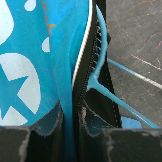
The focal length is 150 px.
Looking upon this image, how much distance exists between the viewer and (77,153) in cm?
9.9

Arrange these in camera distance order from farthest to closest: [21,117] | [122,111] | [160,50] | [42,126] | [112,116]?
[160,50]
[122,111]
[112,116]
[21,117]
[42,126]

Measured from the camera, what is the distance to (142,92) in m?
0.296

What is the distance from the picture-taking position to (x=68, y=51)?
4.53 inches

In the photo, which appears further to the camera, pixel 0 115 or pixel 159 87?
pixel 159 87

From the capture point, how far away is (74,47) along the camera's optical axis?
4.59 inches

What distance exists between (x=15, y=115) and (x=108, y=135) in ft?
0.568

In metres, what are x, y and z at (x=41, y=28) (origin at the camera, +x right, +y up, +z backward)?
(-0.050, 0.066, -0.180)

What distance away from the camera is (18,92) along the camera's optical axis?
181 mm

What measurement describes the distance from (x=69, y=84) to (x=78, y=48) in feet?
0.099

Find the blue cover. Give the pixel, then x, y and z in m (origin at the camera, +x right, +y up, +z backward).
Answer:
(9, 67), at (-0.093, 0.017, -0.184)

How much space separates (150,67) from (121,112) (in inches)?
4.36

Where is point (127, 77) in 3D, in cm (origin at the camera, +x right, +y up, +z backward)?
(9.3, 0.7, -29.7)

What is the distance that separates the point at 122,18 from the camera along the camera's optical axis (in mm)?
314

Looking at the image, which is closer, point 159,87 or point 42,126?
point 42,126

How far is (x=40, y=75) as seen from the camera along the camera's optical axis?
0.178 metres

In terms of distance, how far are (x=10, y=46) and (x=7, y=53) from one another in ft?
0.033

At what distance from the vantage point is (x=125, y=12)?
0.317 meters
